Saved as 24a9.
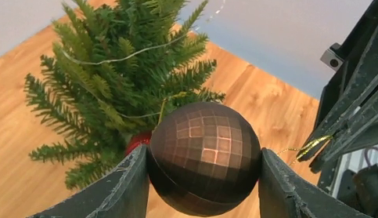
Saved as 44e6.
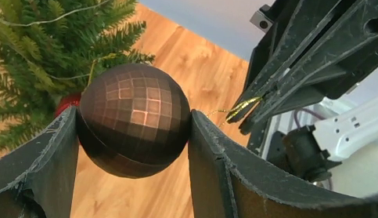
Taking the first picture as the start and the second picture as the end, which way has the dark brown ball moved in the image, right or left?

Left.

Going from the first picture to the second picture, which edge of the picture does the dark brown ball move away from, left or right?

Right.

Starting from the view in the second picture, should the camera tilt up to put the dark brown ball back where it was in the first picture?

Yes.

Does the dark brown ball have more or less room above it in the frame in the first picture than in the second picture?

More.

